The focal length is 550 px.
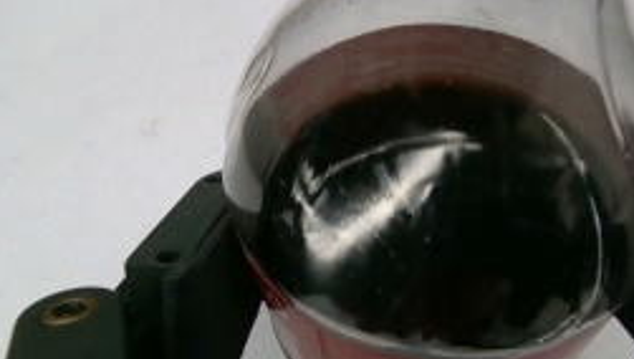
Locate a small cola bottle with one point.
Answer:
[450, 236]

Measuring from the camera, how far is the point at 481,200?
0.066 metres

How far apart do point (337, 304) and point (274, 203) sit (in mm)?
16

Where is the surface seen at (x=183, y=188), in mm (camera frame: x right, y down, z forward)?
(-56, 4, 243)

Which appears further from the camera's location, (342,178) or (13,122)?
(13,122)

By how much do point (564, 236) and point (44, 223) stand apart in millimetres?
224

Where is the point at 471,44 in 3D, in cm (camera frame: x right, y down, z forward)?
(1.9, -1.7, 6.6)

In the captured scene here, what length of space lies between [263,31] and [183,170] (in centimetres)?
9.5

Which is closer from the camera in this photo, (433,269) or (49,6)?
(433,269)

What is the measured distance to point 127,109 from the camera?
0.274 meters

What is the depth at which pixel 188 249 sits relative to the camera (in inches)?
3.15

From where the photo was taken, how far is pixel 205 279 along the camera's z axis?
8.0cm

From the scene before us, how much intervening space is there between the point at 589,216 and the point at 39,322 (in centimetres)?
7.0

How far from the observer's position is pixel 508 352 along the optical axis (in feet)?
0.219

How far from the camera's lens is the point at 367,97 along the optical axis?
0.071m

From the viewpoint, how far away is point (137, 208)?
0.785 feet

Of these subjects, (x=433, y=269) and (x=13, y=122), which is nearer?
(x=433, y=269)

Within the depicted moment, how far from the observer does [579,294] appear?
6.7cm
